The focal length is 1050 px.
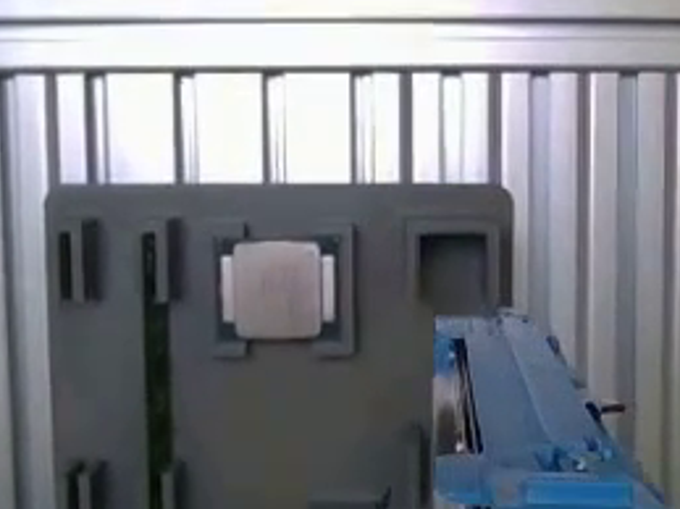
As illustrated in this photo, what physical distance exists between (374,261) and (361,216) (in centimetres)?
2.0

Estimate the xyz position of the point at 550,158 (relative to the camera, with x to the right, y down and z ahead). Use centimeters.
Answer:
(9.6, -4.4, 46.6)

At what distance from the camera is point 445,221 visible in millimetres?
443

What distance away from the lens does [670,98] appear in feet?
1.521

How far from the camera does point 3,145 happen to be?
47.8 centimetres

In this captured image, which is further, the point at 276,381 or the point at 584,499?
the point at 276,381

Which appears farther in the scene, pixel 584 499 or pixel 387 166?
pixel 387 166

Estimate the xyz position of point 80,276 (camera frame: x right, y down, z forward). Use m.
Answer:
(-0.110, 0.009, 0.454)

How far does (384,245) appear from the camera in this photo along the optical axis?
1.498 ft

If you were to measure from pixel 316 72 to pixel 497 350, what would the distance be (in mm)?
299

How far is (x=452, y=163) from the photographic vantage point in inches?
18.45

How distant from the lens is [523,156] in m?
0.467

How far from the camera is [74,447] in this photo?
1.552 feet

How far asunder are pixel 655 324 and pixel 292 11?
21.6cm

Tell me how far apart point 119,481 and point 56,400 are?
0.046 meters

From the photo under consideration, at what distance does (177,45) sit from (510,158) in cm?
15.7

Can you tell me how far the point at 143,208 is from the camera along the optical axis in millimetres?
465

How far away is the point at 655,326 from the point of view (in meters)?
0.466

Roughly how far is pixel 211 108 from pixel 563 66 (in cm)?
15.9

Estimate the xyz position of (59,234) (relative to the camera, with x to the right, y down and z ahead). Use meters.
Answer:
(-0.120, -0.009, 0.458)
